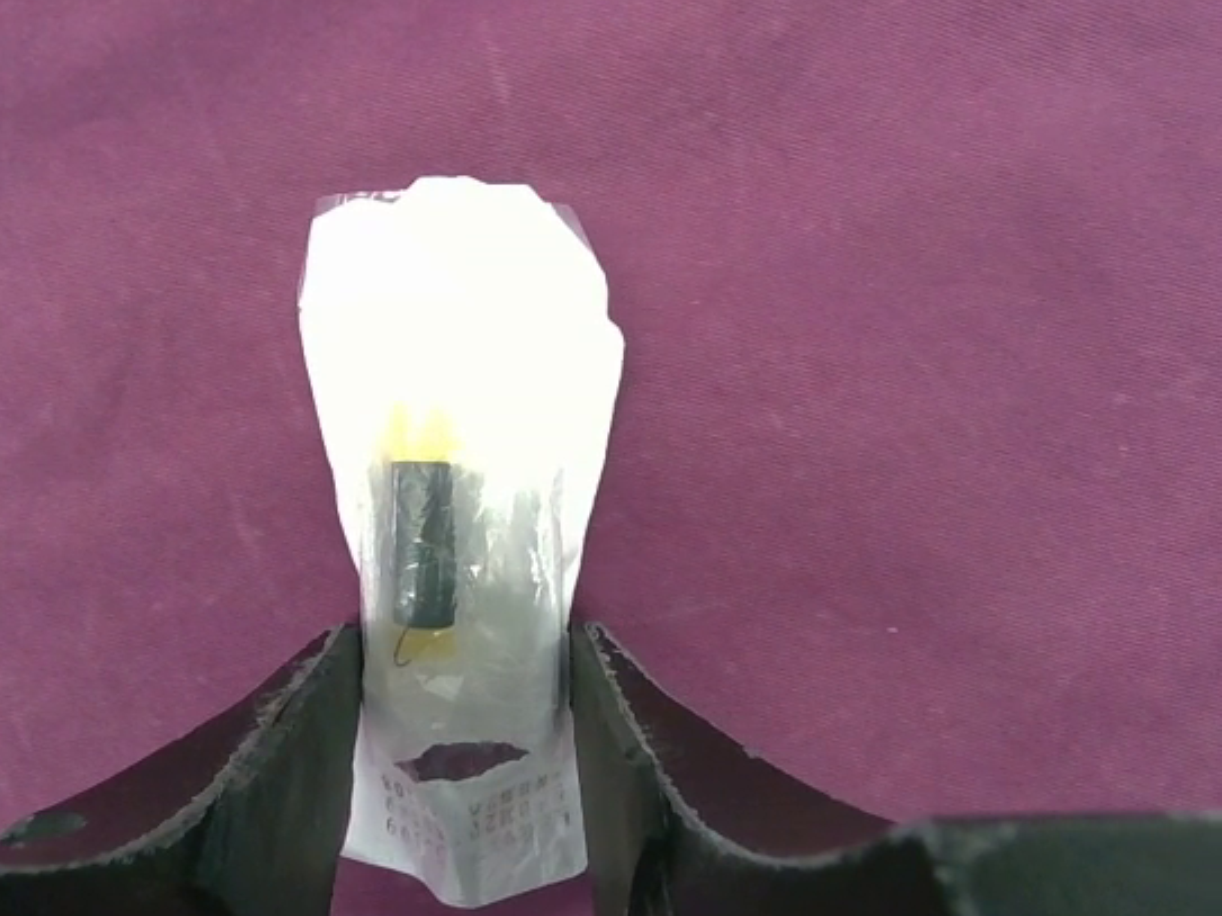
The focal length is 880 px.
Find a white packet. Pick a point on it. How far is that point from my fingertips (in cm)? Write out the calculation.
Where the fingertips would meet: pixel (467, 638), depth ≈ 14.8 cm
White packet: pixel (460, 338), depth ≈ 13.9 cm
Forward = object depth − fingertip depth = 13.9 − 14.8 = -0.9 cm
Right of the fingertips ≈ -0.1 cm
Down from the fingertips ≈ -4.9 cm
Straight-line distance = √(forward² + right² + down²) = √((-0.9)² + (-0.1)² + (-4.9)²) = 5.0 cm
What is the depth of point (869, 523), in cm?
14.6
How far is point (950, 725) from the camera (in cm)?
14.6
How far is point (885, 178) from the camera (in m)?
0.144
